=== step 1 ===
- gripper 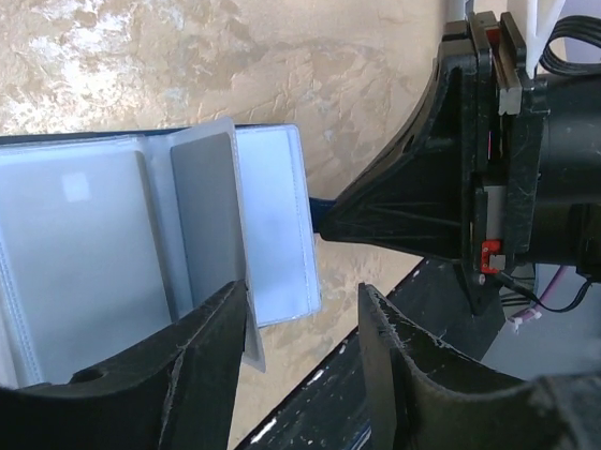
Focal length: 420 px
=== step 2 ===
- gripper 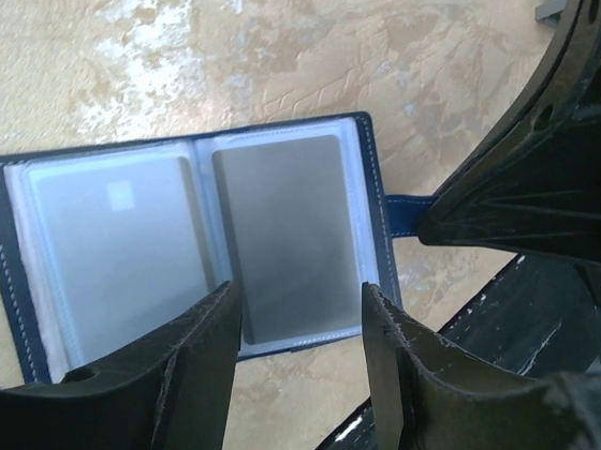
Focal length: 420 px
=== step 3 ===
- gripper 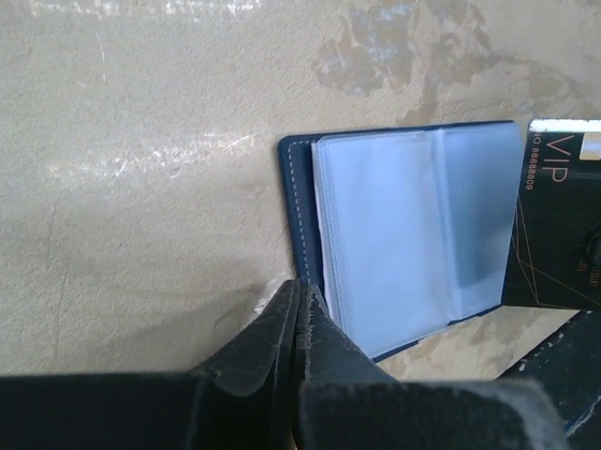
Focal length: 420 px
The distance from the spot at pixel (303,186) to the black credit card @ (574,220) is 116 millimetres.
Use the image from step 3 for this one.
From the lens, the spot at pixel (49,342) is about 128 millimetres away.
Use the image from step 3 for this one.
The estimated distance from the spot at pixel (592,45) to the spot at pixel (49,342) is 379 millimetres.
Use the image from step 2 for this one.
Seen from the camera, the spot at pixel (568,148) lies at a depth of 130 millimetres.
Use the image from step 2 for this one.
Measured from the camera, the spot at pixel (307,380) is 209 millimetres away.
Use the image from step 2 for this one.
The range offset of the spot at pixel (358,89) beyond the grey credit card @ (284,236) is 44 millimetres.
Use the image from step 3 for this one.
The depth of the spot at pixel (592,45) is 298 millimetres.
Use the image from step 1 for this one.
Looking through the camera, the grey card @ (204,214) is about 161 millimetres away.
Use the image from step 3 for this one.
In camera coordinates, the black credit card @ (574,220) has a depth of 170 millimetres.
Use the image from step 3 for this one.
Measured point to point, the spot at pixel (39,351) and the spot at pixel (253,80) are 115 millimetres apart.
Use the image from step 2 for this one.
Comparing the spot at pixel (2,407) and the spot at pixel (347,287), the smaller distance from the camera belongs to the spot at pixel (2,407).
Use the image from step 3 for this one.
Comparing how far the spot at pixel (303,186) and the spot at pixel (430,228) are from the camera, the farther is the spot at pixel (430,228).
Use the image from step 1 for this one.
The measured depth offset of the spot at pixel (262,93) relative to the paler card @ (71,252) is 69 millimetres.
